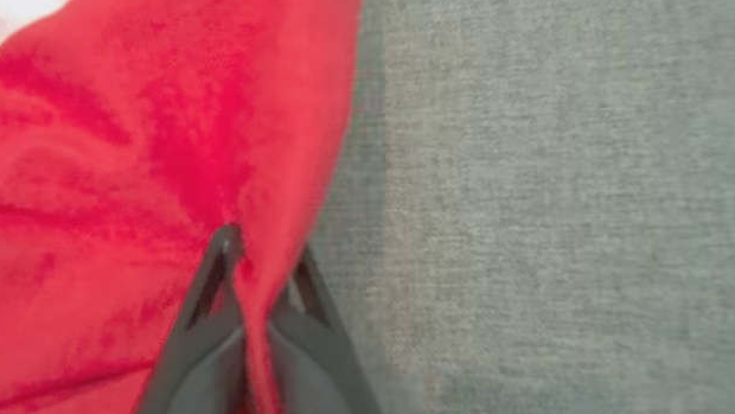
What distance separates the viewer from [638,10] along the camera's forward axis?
0.479 ft

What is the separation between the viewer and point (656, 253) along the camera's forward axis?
131mm

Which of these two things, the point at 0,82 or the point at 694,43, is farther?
the point at 694,43

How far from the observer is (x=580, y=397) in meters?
0.124

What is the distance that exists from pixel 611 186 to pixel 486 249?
28 mm

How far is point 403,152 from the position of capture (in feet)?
0.456

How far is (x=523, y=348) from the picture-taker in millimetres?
127

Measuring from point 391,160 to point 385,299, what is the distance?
0.032 m

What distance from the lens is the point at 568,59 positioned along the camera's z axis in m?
0.144

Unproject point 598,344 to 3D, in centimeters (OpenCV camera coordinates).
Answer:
(4.4, 2.7, 12.7)

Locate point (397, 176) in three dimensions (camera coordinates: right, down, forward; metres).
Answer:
(0.006, -0.007, 0.137)

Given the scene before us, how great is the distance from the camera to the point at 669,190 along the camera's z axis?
0.439 feet

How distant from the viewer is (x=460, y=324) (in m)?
0.128

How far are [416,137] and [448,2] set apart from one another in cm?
3.6

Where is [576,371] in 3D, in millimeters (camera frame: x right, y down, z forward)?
(39, 32, 125)

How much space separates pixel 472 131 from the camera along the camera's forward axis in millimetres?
139

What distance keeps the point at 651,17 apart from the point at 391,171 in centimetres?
6.7

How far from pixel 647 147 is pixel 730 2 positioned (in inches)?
1.57
